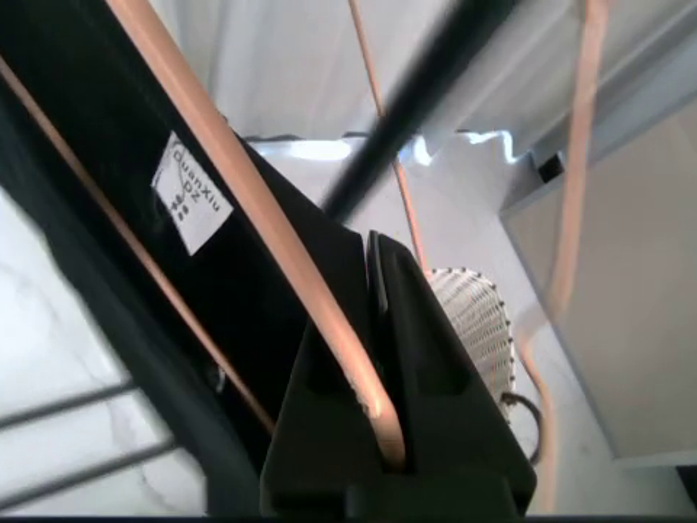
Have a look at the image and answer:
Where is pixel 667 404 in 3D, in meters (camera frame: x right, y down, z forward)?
(0.806, 0.363, 1.218)

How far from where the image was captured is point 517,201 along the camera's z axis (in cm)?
158.5

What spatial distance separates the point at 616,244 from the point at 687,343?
284mm

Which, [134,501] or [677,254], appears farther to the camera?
[677,254]

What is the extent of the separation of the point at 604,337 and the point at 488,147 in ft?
2.317

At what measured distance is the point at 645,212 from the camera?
1.186m

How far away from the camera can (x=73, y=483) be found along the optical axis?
86.9cm

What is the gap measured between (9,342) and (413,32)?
1.071 m

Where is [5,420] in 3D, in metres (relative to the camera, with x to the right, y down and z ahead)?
(-0.661, 0.307, 0.864)

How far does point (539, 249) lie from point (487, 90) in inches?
19.62

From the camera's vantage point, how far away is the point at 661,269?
1.179m

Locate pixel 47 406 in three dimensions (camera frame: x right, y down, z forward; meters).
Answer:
(-0.599, 0.288, 0.899)

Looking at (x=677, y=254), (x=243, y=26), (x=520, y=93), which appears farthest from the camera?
(x=520, y=93)

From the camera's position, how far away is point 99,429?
0.918m

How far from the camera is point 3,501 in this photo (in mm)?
819

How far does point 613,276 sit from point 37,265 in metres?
1.411

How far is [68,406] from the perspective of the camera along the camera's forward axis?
2.990ft

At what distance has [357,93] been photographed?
1.210 meters

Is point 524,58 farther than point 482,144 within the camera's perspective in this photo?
No

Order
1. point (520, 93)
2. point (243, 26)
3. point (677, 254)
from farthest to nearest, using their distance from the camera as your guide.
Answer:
point (520, 93) > point (677, 254) > point (243, 26)

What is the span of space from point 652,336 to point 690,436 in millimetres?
253

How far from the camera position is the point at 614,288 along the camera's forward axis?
1277 millimetres
